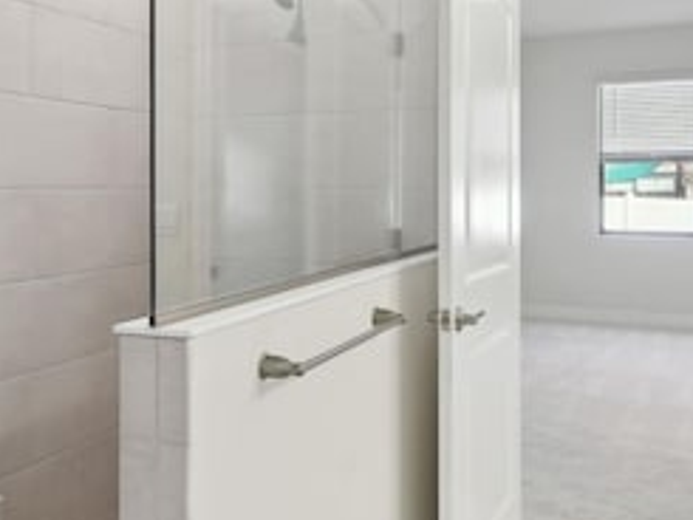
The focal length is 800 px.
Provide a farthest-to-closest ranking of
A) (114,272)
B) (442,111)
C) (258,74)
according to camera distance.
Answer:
(114,272), (442,111), (258,74)

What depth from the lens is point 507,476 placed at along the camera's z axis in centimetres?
267

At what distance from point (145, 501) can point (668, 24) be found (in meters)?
6.70

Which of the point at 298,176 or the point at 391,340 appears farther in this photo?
the point at 391,340

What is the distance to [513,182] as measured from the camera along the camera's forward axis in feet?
8.81

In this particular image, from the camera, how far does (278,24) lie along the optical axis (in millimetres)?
1696

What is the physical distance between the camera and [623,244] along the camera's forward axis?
23.7 feet

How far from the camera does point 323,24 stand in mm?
1904

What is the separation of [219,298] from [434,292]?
1190 mm

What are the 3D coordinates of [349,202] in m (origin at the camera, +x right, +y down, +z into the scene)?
(0.00, -0.15, 2.02)

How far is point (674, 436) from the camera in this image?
4155 mm

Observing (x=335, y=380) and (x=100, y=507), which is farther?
(x=100, y=507)

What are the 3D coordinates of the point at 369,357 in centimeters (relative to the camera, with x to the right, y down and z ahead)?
(5, 23, 196)

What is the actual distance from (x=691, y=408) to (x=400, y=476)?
3.04 m

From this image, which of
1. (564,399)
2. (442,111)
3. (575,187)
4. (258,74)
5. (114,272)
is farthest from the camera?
(575,187)

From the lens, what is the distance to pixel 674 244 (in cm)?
706

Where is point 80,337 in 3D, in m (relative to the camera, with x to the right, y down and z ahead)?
(-0.89, 0.25, 2.62)

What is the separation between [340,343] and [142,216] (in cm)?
139

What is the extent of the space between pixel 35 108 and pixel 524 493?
2429 millimetres

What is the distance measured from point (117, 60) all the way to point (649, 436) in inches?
123

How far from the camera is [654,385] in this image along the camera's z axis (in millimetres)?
5157

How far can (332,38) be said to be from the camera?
1.94 m
